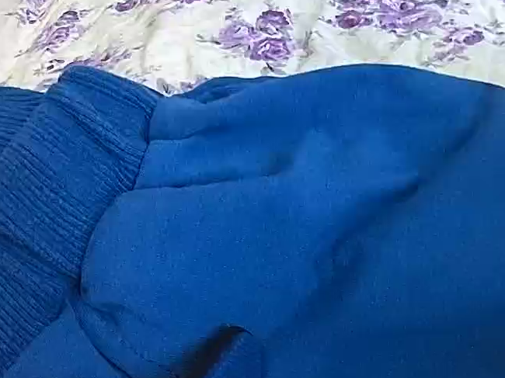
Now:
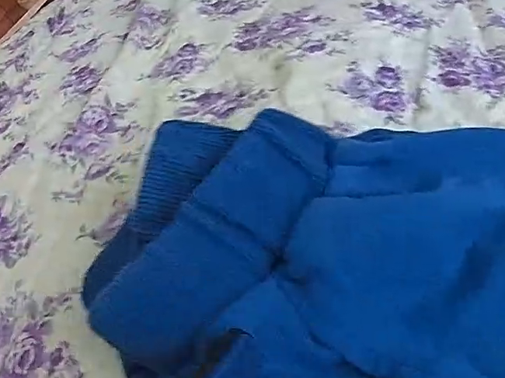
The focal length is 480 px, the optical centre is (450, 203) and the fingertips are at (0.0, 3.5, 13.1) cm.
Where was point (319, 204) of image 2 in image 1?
[128, 201]
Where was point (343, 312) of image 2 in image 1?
[164, 346]
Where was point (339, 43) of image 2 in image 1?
out of view
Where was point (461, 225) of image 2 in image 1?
[325, 207]
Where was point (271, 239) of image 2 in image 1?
[66, 256]
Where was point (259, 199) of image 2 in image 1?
[46, 194]
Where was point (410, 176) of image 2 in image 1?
[257, 147]
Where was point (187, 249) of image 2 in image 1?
out of view
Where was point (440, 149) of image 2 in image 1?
[303, 100]
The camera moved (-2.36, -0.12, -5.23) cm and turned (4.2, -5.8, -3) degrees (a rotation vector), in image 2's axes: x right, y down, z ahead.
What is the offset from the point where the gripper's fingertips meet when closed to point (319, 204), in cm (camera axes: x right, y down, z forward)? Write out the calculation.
In image 1: (128, 201)
Lens distortion: too large to triangulate
Depth ≈ 14.8 cm
Right of the camera = (x - centre x) × depth / focal length = (319 - 450) × 14.8 / 480 = -4.0 cm
Down from the camera = (y - centre y) × depth / focal length = (204 - 203) × 14.8 / 480 = 0.0 cm
Offset = (right, down, depth) - fingertips = (-4.0, 0.0, 14.8) - (0.0, 3.5, 13.1) = (-4.0, -3.5, 1.7) cm
Between the fingers? no
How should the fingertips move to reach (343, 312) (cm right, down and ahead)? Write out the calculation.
In image 1: (164, 346)
Lens distortion: too large to triangulate
Depth ≈ 13.9 cm
Right of the camera ≈ -3.2 cm
Down from the camera ≈ 3.3 cm
Offset = (right, down, depth) - fingertips = (-3.2, 3.3, 13.9) - (0.0, 3.5, 13.1) = (-3.2, -0.2, 0.8) cm
Between the fingers? maybe
